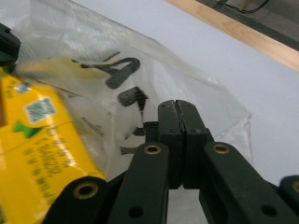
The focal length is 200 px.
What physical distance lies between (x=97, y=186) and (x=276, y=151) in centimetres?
18.2

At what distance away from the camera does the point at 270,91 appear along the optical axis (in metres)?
0.215

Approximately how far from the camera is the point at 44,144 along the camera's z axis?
7.6cm

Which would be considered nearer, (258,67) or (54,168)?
(54,168)

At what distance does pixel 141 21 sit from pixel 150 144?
23.7cm

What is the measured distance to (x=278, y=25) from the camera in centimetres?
124.9

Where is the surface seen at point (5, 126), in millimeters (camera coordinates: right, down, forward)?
(-54, 5, 80)

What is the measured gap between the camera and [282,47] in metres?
0.276

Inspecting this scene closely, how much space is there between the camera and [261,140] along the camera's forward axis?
186 millimetres

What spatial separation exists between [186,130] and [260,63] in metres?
0.206

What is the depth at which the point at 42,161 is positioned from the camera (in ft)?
0.239

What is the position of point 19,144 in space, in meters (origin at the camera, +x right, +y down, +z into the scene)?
(-0.047, 0.012, 0.076)

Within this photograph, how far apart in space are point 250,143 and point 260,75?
0.090 m

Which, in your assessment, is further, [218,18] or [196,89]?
[218,18]

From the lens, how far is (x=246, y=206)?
0.147ft

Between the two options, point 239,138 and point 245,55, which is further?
point 245,55

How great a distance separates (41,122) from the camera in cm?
8.0
